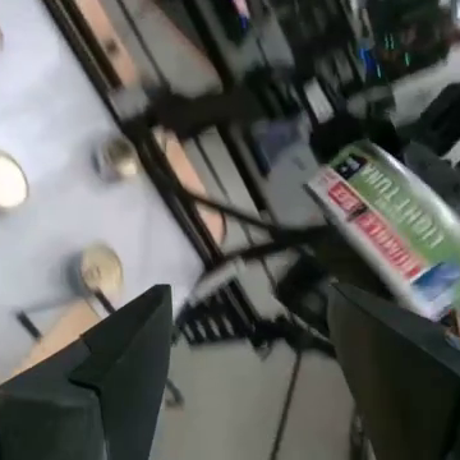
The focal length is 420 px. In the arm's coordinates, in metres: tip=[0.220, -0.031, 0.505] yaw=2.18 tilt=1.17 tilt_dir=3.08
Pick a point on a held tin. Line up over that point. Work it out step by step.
Held tin: pixel (398, 224)
Going straight down, the gripper lands: left of the picture
Offset right in the picture ≈ 0.108 m
Offset up in the picture ≈ 0.064 m
Picture right, in the arm's axes = (cos(yaw), sin(yaw)) = (cos(2.18), sin(2.18)) = (-0.572, 0.820)
Picture up, in the arm's axes = (-sin(yaw), cos(yaw)) = (-0.820, -0.572)
Move = offset right * picture right + offset up * picture up = 0.108 * (-0.572, 0.820) + 0.064 * (-0.820, -0.572) = (-0.114, 0.052) m
New position = tip + move = (0.220, -0.031) + (-0.114, 0.052) = (0.106, 0.021) m
Length of the move = sqrt((-0.114)^2 + 0.052^2) = 0.125 m
Lined up to begin with (within 0.02 m)? 0.125 >= 0.02, so no
